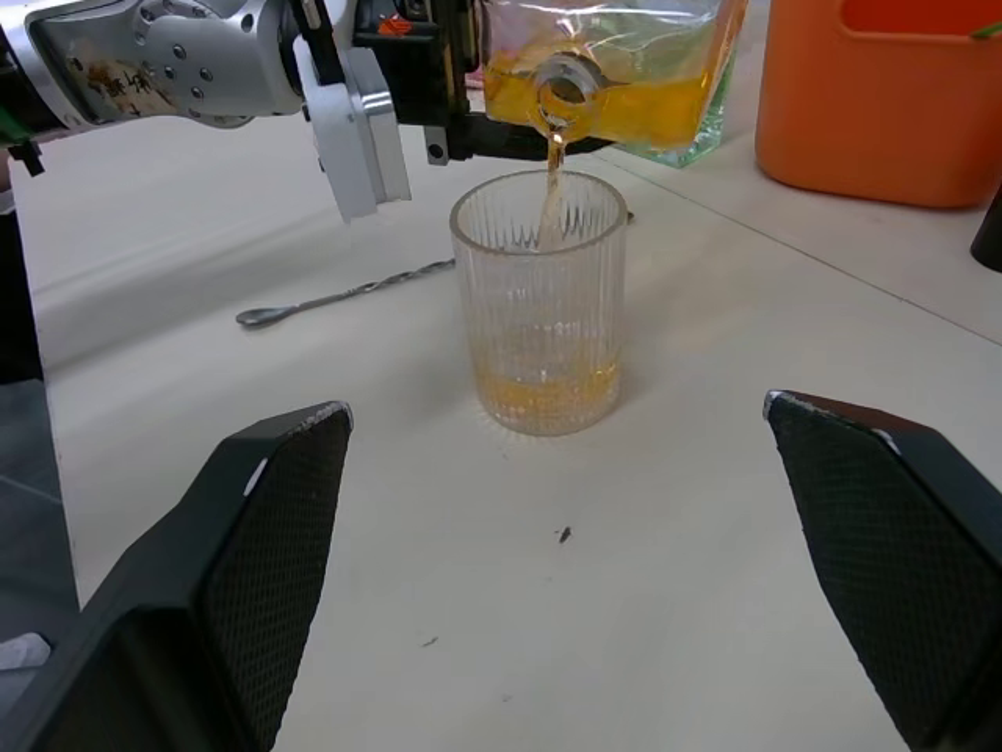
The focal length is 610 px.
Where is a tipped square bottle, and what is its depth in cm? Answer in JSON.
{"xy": [614, 71], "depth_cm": 22.3}
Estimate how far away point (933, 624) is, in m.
0.066
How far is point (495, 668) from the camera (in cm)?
20.2
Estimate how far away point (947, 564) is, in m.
0.063
